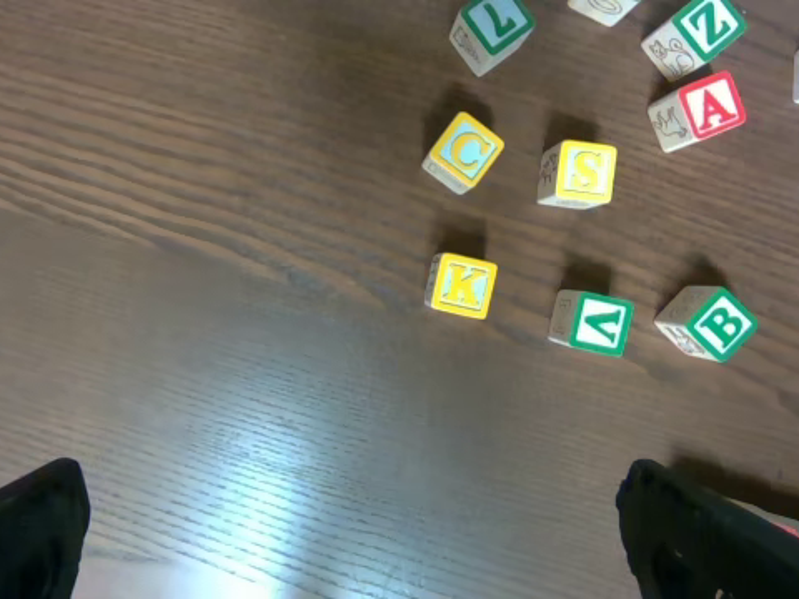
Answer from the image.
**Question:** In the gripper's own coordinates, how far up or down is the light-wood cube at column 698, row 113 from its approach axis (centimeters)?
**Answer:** Move 3.6cm up.

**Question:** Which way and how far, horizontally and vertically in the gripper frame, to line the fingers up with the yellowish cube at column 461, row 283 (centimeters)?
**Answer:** You'd move 6.0cm to the right and 4.6cm down.

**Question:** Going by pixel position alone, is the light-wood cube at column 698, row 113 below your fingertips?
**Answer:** No.

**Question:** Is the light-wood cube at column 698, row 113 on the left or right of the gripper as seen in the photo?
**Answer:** Right, I think.

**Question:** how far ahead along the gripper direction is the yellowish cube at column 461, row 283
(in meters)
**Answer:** The yellowish cube at column 461, row 283: 0.190m.

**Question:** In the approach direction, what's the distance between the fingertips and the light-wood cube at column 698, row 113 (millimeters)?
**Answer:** Approximately 226mm.

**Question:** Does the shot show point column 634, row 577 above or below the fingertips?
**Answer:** In the shot, point column 634, row 577 is below the fingertips.

